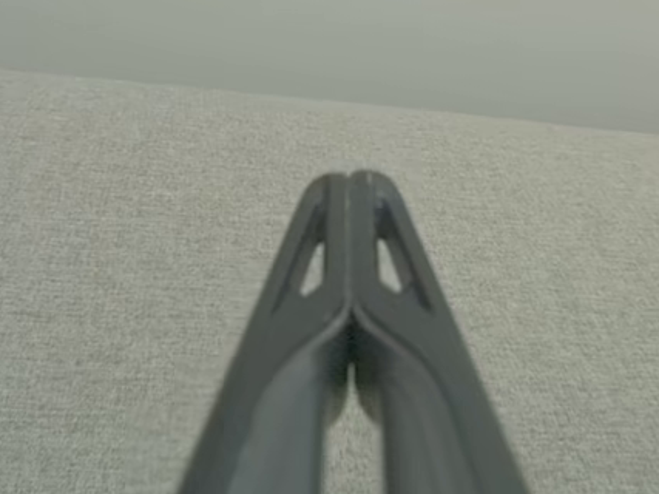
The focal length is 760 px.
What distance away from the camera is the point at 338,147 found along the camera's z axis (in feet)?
1.32

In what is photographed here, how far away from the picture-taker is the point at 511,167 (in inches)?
16.47

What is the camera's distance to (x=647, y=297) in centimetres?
34.0

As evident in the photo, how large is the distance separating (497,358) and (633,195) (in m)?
0.17

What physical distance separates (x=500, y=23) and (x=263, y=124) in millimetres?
331

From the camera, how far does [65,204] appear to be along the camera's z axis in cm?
32.7

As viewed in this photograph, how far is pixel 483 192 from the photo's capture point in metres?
0.39

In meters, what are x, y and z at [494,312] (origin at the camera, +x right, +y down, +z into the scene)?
(0.068, 0.026, 0.315)

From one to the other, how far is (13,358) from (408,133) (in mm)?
256

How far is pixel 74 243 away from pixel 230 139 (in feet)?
0.37

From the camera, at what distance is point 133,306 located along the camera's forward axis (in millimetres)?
287

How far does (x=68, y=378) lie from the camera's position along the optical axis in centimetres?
25.9

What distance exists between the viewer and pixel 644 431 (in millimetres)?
281

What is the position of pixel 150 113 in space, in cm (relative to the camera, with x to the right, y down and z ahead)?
(-9.7, -7.3, 40.5)

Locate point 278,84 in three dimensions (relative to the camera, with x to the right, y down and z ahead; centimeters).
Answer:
(-4.6, -15.3, 69.2)

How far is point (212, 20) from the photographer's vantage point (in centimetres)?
64.9

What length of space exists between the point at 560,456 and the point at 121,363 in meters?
0.15

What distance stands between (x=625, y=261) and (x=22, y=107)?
313 mm
